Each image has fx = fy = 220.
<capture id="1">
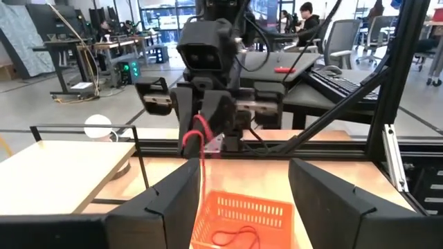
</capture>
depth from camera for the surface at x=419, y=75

432.1cm

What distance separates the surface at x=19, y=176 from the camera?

32.5cm

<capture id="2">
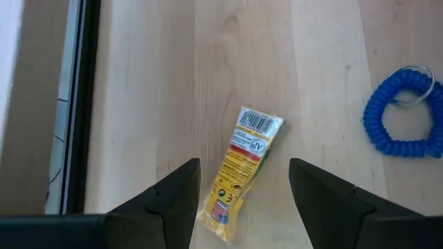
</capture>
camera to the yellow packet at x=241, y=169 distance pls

15.3cm

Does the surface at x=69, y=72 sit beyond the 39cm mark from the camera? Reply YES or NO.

NO

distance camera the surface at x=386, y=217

5.4cm

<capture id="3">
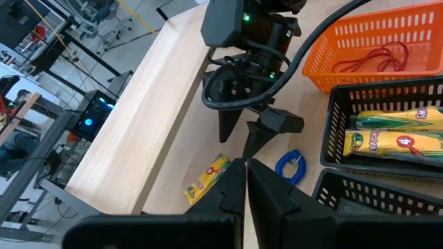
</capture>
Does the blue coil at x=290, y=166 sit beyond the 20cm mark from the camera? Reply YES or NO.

YES

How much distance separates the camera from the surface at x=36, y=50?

223.8cm

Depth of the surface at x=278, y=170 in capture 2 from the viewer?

16.5cm

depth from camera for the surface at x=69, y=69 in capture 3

314.2cm

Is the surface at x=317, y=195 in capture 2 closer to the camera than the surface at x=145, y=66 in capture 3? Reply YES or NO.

YES

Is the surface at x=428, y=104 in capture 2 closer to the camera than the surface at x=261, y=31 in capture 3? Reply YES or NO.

YES

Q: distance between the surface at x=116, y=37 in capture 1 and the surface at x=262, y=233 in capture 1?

470.3cm

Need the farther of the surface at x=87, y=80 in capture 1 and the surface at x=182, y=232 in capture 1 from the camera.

the surface at x=87, y=80 in capture 1

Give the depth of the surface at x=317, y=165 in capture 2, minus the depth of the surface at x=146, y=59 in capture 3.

-30.2cm

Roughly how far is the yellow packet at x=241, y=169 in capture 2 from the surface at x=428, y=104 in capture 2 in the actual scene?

11.7cm

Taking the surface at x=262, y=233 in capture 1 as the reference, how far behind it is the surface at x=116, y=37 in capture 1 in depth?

378.7cm

